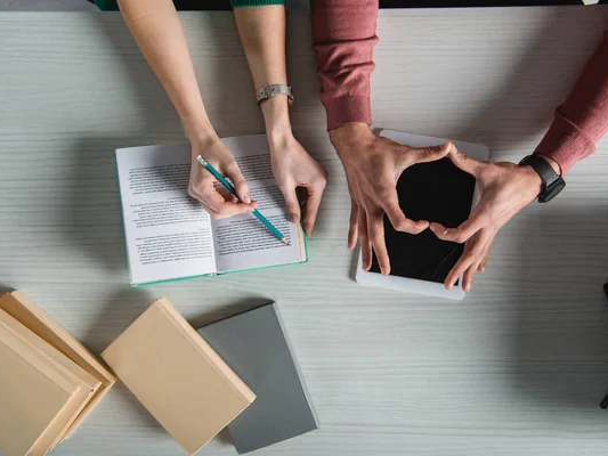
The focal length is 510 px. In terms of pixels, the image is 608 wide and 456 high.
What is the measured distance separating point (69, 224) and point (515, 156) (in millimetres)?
768

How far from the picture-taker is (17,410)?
0.79 meters

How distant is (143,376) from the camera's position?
85 centimetres

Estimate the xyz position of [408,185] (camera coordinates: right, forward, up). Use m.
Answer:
(0.18, 0.84, 0.07)

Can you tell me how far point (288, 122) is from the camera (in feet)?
2.76

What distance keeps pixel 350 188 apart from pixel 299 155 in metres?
0.10

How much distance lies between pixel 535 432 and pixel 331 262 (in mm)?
458

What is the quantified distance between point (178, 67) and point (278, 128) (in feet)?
0.61

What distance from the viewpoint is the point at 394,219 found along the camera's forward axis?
811 millimetres

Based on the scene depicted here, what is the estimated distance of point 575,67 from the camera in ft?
2.75

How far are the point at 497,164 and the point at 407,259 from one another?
0.21 meters

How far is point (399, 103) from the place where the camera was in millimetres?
858

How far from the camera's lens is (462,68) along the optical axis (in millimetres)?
844

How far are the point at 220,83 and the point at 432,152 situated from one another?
1.24 feet

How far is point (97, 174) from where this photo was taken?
0.87 metres

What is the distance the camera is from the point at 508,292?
859mm

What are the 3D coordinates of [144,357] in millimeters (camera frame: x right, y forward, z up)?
(-263, 842, -213)

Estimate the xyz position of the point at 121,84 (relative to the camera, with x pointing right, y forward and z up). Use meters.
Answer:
(-0.31, 0.87, 0.24)
